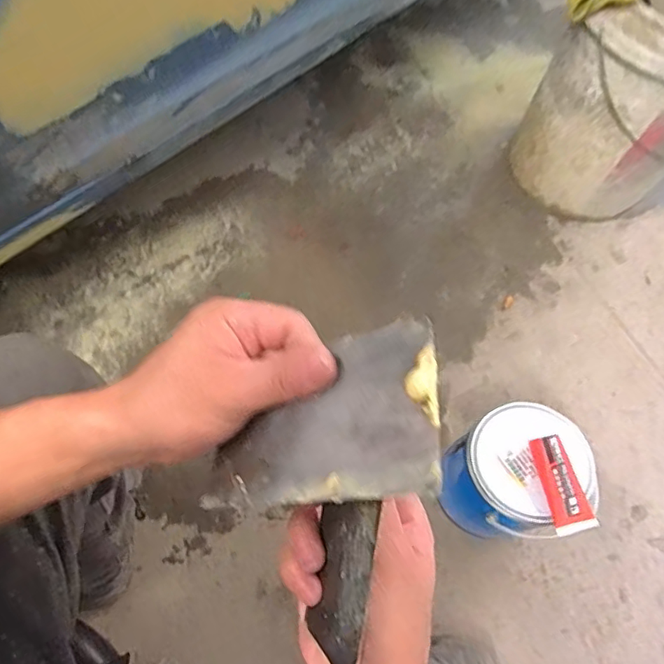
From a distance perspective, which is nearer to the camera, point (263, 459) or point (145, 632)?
point (263, 459)

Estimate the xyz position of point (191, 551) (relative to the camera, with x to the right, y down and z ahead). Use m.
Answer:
(-0.214, 0.329, 0.745)

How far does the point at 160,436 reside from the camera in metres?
0.246

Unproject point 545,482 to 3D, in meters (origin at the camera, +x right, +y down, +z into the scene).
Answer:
(0.255, 0.190, 0.677)

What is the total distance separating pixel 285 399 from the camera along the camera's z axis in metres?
0.246

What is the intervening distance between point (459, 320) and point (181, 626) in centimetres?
67.5

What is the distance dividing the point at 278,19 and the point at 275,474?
66.9cm

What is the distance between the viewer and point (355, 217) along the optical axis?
106.5cm

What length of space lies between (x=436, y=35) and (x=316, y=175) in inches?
19.73

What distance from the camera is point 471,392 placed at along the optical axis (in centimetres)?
91.6

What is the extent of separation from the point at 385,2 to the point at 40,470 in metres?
0.869

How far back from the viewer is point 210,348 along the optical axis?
25.3 cm

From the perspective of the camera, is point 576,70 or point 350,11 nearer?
point 350,11

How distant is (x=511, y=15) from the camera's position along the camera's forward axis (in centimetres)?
135.6

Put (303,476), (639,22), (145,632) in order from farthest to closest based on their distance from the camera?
(639,22) > (145,632) > (303,476)

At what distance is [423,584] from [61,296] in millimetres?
859

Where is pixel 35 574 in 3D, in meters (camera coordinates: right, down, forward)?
(-0.219, 0.179, 0.352)

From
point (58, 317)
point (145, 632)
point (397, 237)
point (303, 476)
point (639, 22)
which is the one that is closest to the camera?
point (303, 476)

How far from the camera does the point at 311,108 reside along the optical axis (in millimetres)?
1165

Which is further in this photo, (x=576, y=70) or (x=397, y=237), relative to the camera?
(x=397, y=237)

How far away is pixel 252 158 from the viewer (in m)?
1.104

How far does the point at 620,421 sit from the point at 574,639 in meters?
0.349

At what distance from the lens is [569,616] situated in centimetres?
77.3
